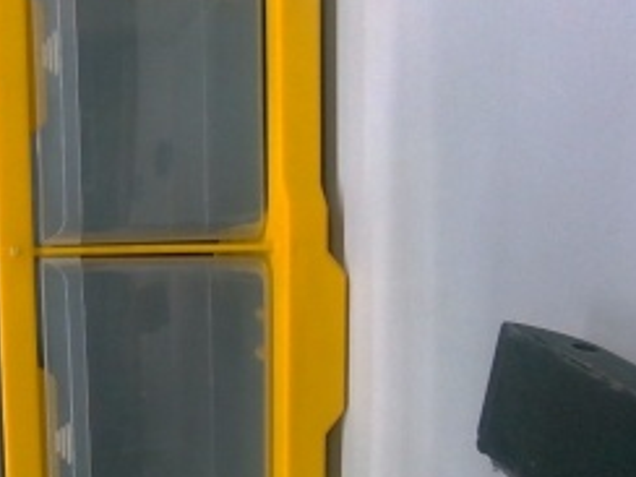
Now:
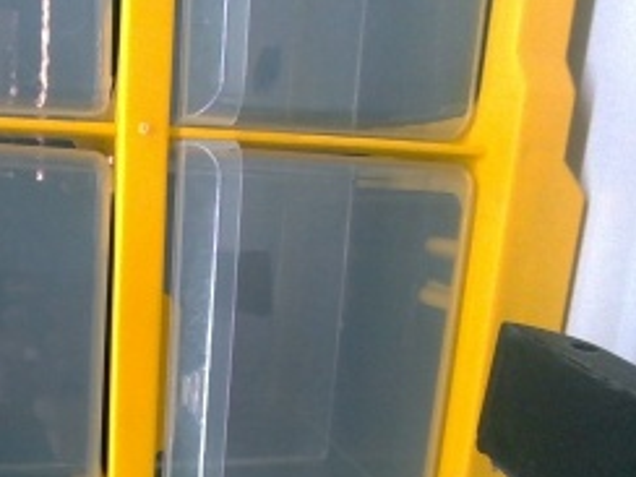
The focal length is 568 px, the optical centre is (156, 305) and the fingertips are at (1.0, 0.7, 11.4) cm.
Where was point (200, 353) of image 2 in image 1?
[67, 410]
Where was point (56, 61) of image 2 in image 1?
out of view
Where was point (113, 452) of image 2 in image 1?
out of view
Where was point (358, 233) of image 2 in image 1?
[195, 309]
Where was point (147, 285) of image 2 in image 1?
[25, 363]
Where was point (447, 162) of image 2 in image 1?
[245, 256]
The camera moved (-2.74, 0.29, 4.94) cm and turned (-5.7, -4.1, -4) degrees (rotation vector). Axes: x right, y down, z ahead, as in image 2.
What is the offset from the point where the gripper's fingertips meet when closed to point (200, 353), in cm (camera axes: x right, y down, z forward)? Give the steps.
Same point in image 1: (67, 410)
Lens distortion: small
With the camera's turn undone = (67, 410) rotated by (5.7, 4.1, 4) degrees = (104, 347)
Parallax in x = 104 - 200 = -96 px
Pixels from centre = 104 - 156 = -52 px
Depth = (focal length * move right - pixels from centre * move ahead) / parallax = (568 * (-2.74) - (-52) * 4.94) / (-96) = (-1556.32 - (-256.88)) / (-96) = -1299.44 / (-96) = 13.5 cm
Right of the camera = (x - centre x) * depth / focal length = (200 - 156) * 13.5 / 568 = 1.0 cm
Down from the camera = (y - centre y) * depth / focal length = (353 - 305) * 13.5 / 568 = 1.1 cm
Offset = (right, down, depth) - fingertips = (1.0, 1.1, 13.5) - (1.0, 0.7, 11.4) = (0.0, 0.4, 2.1) cm
Is that point where the fingertips would close? no
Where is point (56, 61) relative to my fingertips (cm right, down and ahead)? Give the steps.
Same point in image 1: out of view, so can't triangulate
Depth ~ 13.0 cm
Right of the camera = (x - centre x) * depth / focal length = (56 - 156) * 13.0 / 568 = -2.3 cm
Down from the camera = (y - centre y) * depth / focal length = (61 - 305) * 13.0 / 568 = -5.6 cm
Offset = (right, down, depth) - fingertips = (-2.3, -5.6, 13.0) - (1.0, 0.7, 11.4) = (-3.3, -6.3, 1.6) cm
Is that point where the fingertips would close? no
